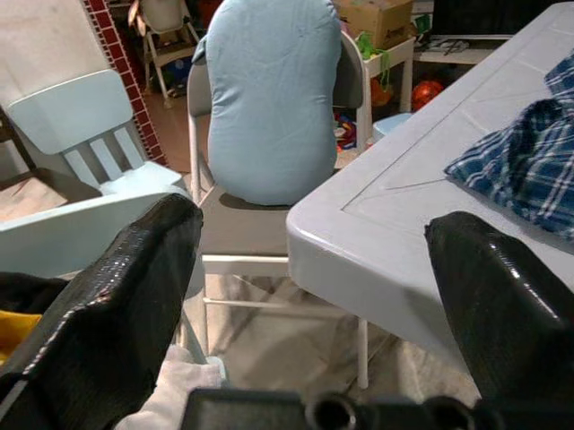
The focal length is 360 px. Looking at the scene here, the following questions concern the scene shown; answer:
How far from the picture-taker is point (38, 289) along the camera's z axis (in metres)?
0.409

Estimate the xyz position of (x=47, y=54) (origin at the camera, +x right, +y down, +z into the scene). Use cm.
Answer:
(-74.5, -49.8, 113.2)

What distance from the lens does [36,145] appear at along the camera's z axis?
1.134m

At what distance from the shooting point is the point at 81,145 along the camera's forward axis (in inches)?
48.26

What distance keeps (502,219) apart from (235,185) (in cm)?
69.0

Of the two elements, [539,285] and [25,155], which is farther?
[25,155]

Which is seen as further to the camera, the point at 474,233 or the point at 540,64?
the point at 540,64

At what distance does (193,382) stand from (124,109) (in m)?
1.184

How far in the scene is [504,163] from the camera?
7.96 inches

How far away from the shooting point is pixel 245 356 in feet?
3.251

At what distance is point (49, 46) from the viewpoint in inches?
44.39

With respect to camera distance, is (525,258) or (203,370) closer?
(525,258)

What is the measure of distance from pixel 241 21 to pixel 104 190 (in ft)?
2.634

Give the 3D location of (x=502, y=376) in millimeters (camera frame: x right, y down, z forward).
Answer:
(42, 32, 71)

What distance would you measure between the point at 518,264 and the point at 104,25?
1469mm

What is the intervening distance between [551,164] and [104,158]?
4.448 feet

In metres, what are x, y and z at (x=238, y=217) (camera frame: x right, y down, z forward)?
(-0.111, 0.009, 0.824)

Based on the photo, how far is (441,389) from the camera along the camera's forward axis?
0.854 metres

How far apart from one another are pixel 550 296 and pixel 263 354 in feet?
3.293

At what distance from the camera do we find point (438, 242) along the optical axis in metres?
0.099

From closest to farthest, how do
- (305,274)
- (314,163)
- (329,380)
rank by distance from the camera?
(305,274) → (314,163) → (329,380)

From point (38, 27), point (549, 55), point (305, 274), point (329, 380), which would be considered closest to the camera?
point (305, 274)

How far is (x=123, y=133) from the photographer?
130.2 cm
